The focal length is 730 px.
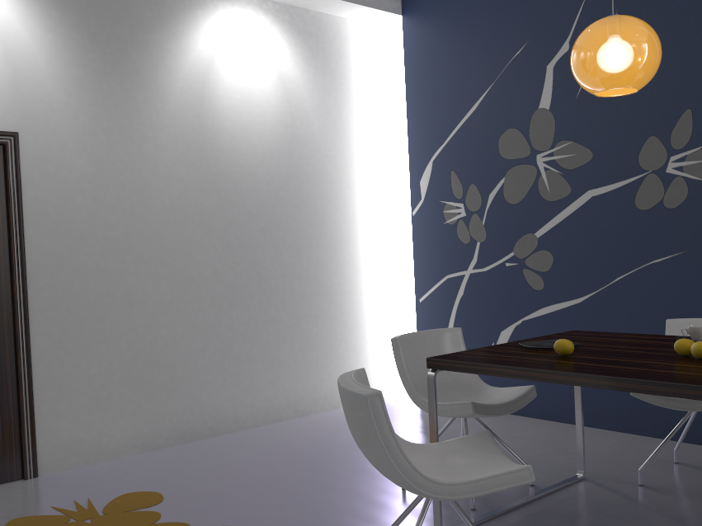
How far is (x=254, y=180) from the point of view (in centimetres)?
545

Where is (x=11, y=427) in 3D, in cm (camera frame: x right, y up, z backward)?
(-200, -97, -435)

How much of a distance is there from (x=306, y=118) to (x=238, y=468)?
2.78 metres

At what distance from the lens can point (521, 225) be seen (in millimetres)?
5238

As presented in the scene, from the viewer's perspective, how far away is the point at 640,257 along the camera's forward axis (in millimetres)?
4555

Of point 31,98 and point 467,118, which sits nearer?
point 31,98

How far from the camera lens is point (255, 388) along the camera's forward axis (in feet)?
17.8

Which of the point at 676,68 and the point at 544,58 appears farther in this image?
the point at 544,58

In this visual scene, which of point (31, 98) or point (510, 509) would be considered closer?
point (510, 509)

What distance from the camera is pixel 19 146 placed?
440cm

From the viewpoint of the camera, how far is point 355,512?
3507 mm

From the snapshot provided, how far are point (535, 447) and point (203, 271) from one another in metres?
2.52

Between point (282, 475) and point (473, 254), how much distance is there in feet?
7.63

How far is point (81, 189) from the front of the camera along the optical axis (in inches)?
182

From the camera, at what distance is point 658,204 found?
14.6 ft

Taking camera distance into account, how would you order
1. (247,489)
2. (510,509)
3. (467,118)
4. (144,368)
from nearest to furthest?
(510,509)
(247,489)
(144,368)
(467,118)

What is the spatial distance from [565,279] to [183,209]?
8.76 feet

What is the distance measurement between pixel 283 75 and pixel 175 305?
1962 millimetres

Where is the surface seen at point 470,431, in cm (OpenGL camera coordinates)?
(81, -115, -494)

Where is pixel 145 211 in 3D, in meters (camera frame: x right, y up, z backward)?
(-1.36, 0.34, -4.90)

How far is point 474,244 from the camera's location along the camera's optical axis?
558cm

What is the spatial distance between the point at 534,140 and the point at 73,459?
146 inches

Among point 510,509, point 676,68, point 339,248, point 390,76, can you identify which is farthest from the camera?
point 390,76
